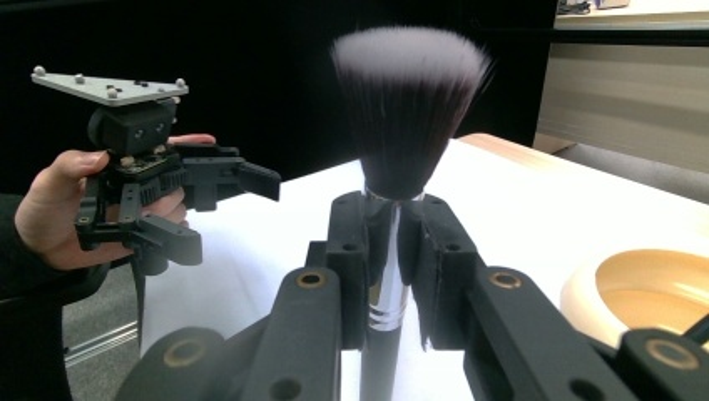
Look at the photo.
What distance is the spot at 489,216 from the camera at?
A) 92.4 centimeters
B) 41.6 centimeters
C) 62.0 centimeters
B) 41.6 centimeters

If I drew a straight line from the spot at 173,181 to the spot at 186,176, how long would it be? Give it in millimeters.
12 millimeters

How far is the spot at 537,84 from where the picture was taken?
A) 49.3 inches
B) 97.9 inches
A) 49.3 inches

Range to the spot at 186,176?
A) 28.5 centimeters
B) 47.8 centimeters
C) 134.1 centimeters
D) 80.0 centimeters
A) 28.5 centimeters

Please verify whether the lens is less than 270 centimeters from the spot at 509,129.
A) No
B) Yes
B) Yes

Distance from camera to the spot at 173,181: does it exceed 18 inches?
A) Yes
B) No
B) No

